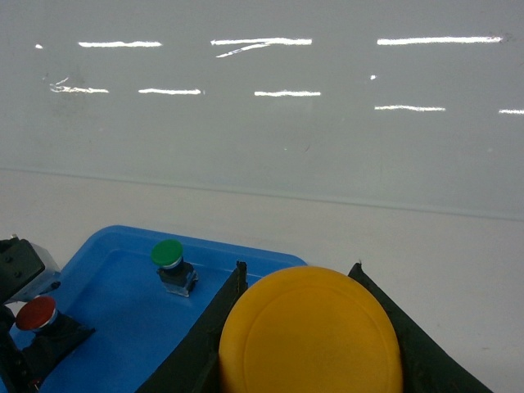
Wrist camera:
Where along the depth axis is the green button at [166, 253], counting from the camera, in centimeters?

Maybe 38 centimeters.

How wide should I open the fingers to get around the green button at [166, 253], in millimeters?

I'd put it at 36 millimeters.

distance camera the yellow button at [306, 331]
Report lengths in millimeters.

66 millimeters or so.

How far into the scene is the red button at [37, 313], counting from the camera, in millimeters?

That's 313 millimeters.

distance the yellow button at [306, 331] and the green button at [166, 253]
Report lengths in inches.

13 inches

